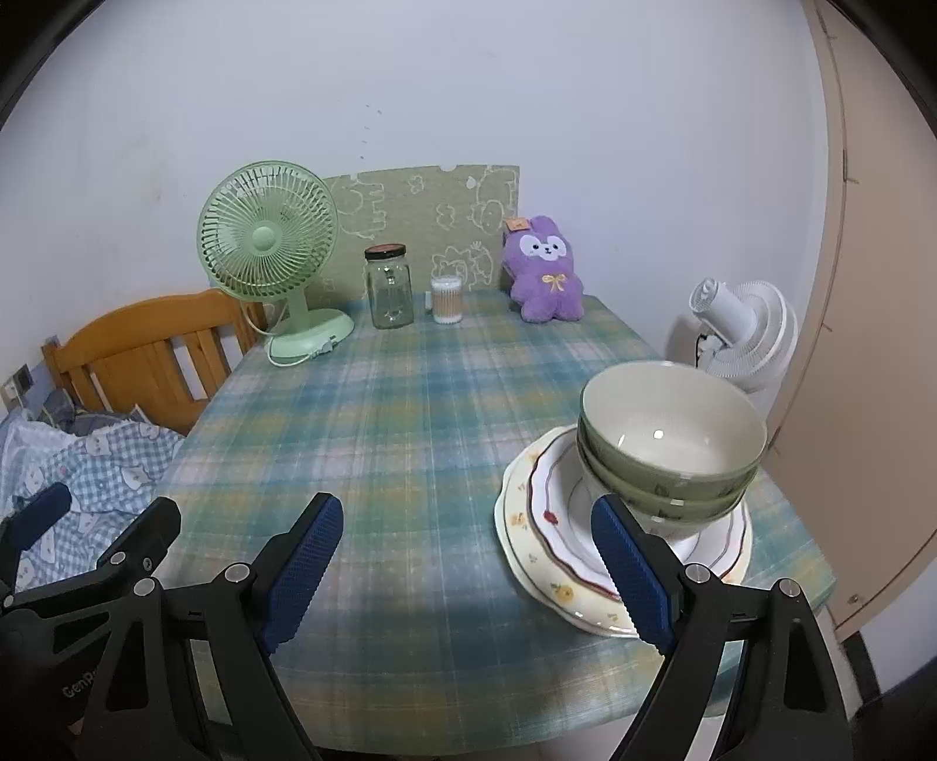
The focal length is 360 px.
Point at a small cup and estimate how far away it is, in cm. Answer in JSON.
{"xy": [447, 289], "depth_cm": 58.8}
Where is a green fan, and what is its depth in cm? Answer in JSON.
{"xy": [268, 225], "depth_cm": 39.0}
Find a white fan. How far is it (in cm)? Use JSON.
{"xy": [749, 345], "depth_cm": 60.2}
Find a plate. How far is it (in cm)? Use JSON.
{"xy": [580, 603], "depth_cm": 18.5}
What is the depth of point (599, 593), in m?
0.186
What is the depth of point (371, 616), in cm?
22.1
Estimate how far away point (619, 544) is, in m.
0.090
